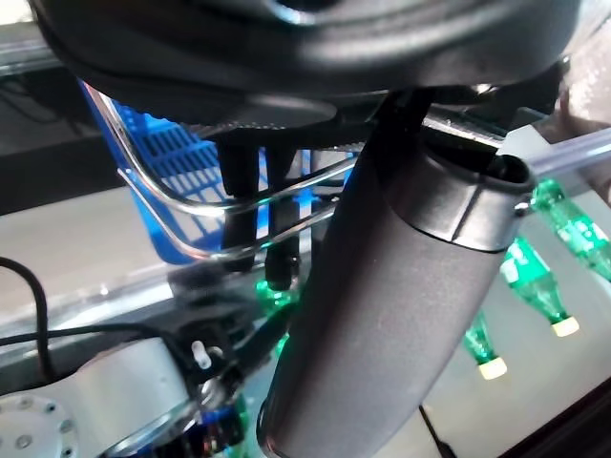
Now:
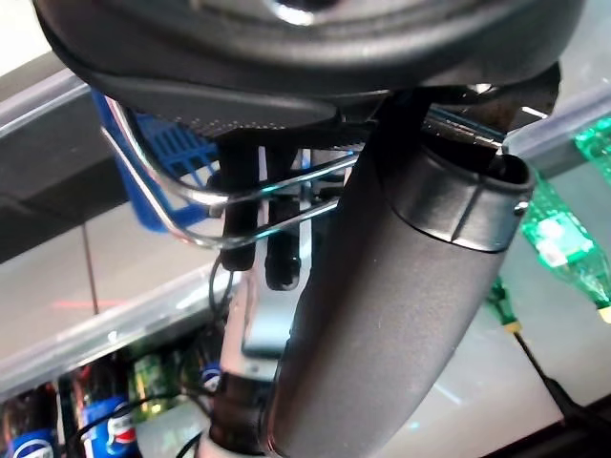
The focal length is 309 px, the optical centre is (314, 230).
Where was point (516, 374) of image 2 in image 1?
[413, 439]
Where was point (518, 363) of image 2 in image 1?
[415, 427]
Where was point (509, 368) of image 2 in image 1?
[406, 433]
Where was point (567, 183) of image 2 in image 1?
hidden
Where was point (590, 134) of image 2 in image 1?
hidden
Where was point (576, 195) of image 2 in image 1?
hidden
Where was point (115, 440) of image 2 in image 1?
out of view
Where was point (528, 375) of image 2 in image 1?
[423, 440]
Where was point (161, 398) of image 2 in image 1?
out of view
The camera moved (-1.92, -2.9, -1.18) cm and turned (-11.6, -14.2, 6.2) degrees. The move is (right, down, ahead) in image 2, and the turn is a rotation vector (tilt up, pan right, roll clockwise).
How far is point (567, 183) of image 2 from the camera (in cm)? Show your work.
Same point in image 1: hidden, so can't triangulate
Depth by eye ≈ 61.3 cm
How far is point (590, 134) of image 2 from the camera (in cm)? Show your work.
Same point in image 1: hidden, so can't triangulate
Depth by eye ≈ 41.4 cm
